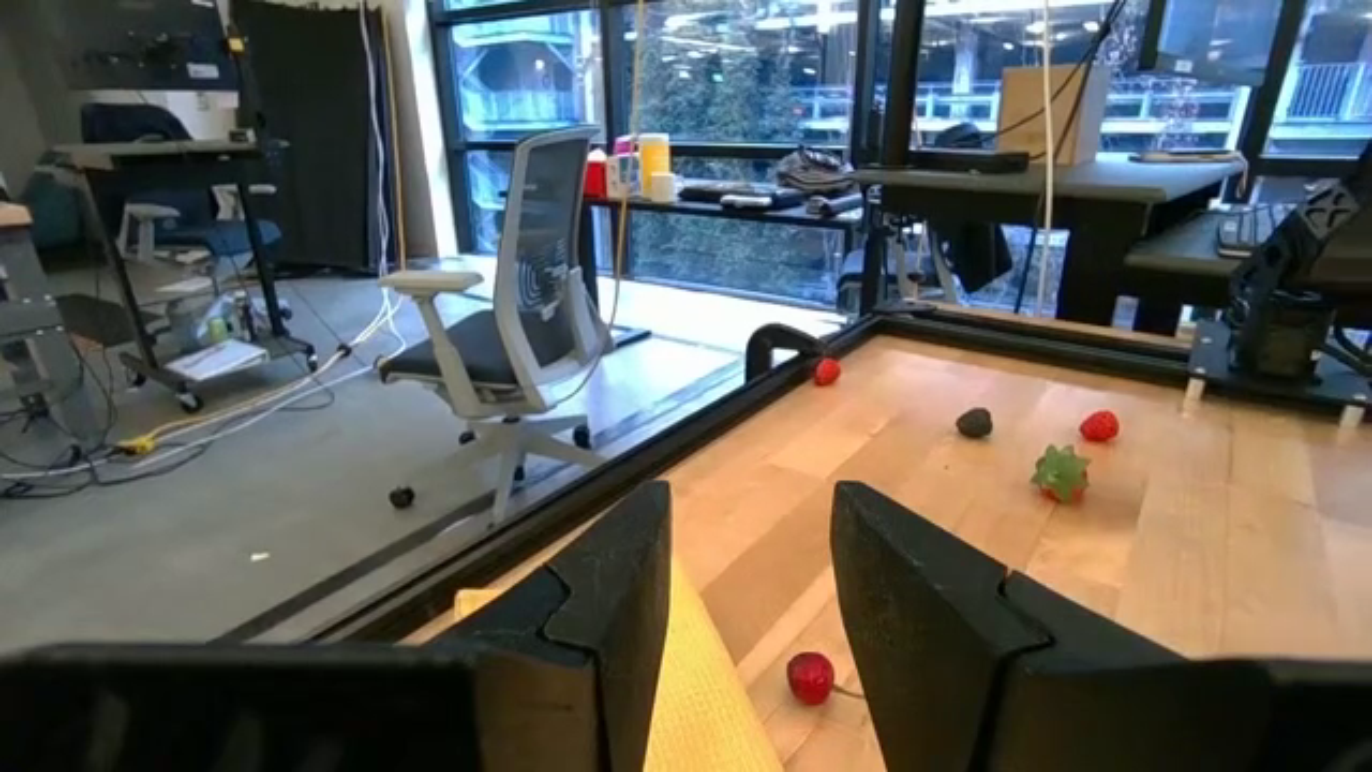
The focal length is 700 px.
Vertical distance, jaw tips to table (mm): 200
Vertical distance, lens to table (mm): 261
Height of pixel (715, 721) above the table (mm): 23
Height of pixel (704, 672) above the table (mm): 22
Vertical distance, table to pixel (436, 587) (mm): 16
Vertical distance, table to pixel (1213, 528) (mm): 0
